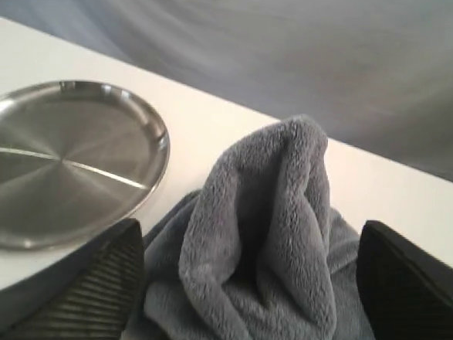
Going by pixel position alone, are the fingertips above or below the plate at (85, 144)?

Below

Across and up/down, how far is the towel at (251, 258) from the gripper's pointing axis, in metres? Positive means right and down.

[0.005, 0.119]

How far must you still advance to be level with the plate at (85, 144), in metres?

0.365

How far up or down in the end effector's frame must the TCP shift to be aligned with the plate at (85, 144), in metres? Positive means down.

0.079

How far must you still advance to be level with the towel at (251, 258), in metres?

0.176

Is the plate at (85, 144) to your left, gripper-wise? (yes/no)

Yes

